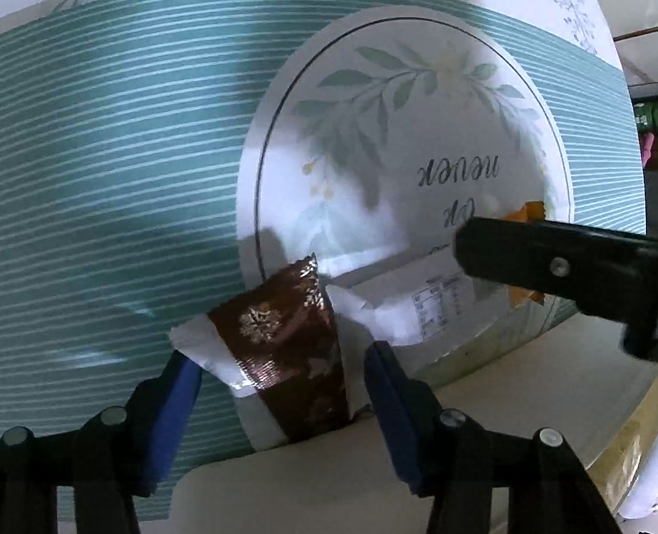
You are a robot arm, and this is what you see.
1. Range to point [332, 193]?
Roughly 0.125 metres.
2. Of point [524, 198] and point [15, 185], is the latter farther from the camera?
No
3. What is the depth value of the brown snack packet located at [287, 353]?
0.107 metres, roughly.
